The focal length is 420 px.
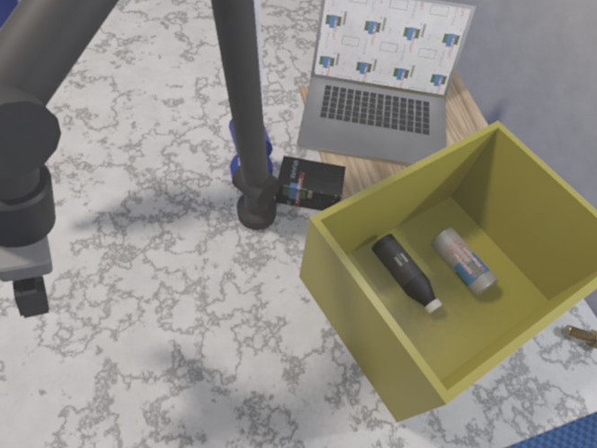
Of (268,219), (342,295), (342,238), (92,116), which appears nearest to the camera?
(342,295)

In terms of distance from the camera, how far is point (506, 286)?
2.738 feet

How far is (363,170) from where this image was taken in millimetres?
958

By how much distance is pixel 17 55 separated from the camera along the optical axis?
0.920 feet

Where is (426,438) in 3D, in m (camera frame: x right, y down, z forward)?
(0.207, 0.347, 0.691)

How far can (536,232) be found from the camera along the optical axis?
2.549ft

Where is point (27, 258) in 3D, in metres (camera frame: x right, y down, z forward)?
(-0.247, 0.032, 0.385)

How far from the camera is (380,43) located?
102.2 centimetres

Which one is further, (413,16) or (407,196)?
(413,16)

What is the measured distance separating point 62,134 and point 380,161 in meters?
0.717

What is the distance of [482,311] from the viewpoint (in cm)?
80.4

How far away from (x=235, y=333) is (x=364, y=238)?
298mm

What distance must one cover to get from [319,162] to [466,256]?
0.339m

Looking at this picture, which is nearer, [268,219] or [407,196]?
[407,196]

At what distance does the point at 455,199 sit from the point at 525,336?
16.59 inches

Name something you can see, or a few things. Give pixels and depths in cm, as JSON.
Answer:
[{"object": "bolt", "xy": [587, 336], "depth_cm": 77.4}, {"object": "bottle", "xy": [406, 272], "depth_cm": 78.1}, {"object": "box", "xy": [310, 183], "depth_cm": 84.9}, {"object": "laptop", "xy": [381, 74], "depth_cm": 106.0}]

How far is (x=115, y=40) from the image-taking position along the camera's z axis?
1118mm

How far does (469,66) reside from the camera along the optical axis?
1.400m
